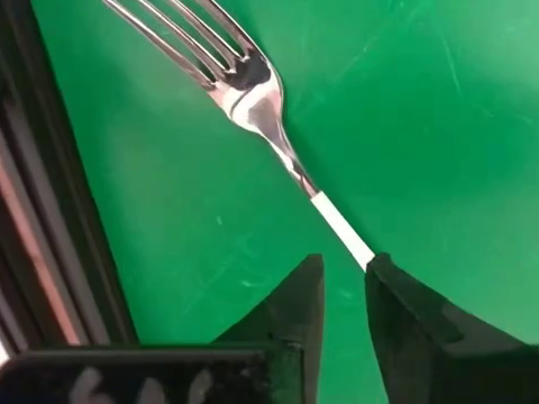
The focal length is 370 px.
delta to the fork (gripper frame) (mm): left: 32, then up: 54, then forward: 22
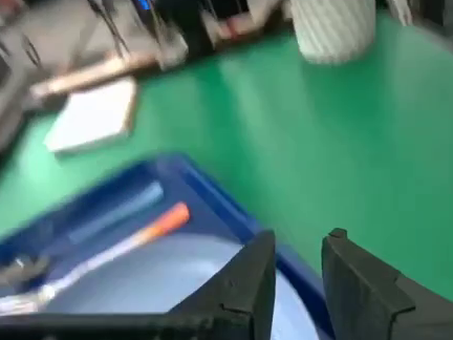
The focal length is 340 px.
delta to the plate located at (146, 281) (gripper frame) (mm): left: 115, then down: 124, then forward: 150
